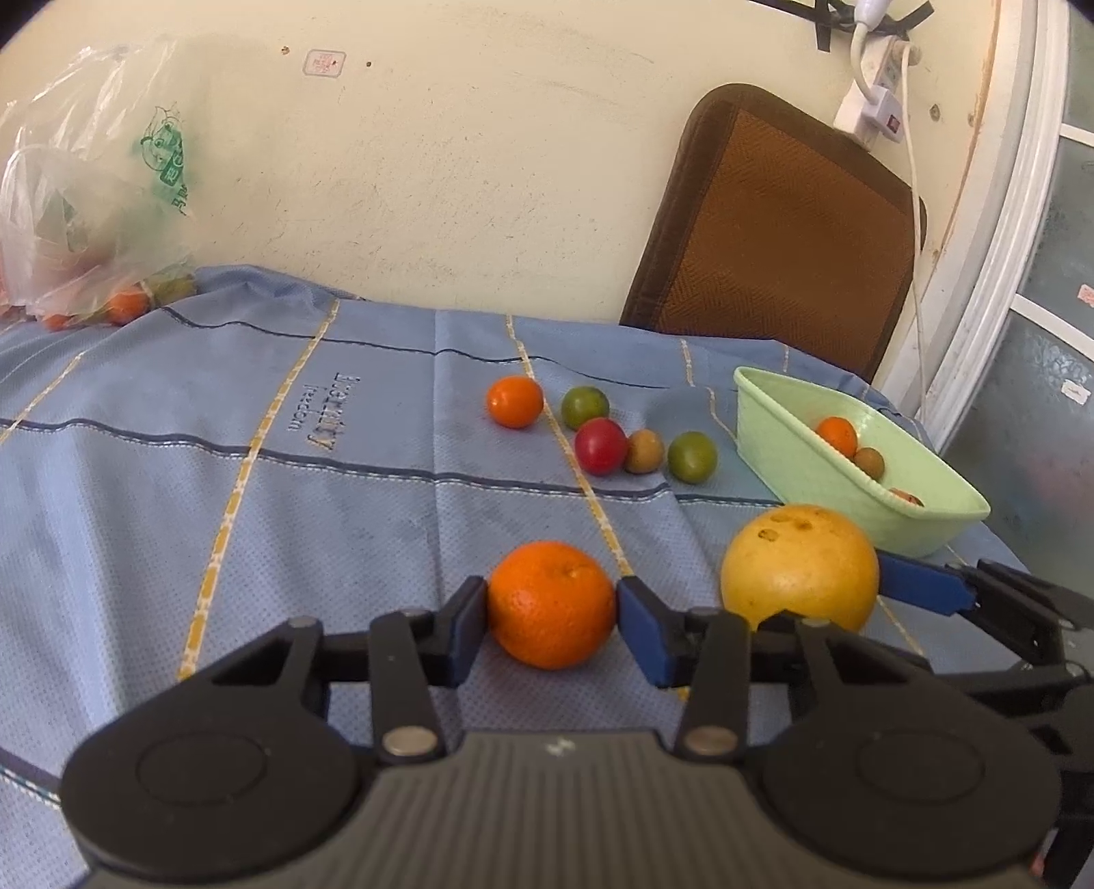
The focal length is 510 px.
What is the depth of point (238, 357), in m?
0.266
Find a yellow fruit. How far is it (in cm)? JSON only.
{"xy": [803, 560], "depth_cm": 15.8}
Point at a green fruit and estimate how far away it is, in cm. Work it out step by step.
Pixel: (692, 455)
Endpoints: (674, 439), (710, 475)
Size in the image = sqrt((710 - 674)^2 + (475 - 439)^2) = 51 px
Actual size: about 2.9 cm
Distance = focal length * actual size / size in the image = 510 * 2.9 / 51 = 29.0 cm
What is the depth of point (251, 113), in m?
0.286
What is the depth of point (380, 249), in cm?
39.5
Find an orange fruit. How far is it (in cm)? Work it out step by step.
Pixel: (548, 593)
Endpoints: (551, 541), (551, 669)
Size in the image = 669 - 541 = 128 px
Actual size: about 3.7 cm
Distance = focal length * actual size / size in the image = 510 * 3.7 / 128 = 14.7 cm
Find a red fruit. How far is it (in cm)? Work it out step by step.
Pixel: (602, 442)
Endpoints: (601, 417), (601, 474)
Size in the image = 474 - 417 = 57 px
Actual size: about 2.9 cm
Distance = focal length * actual size / size in the image = 510 * 2.9 / 57 = 25.9 cm
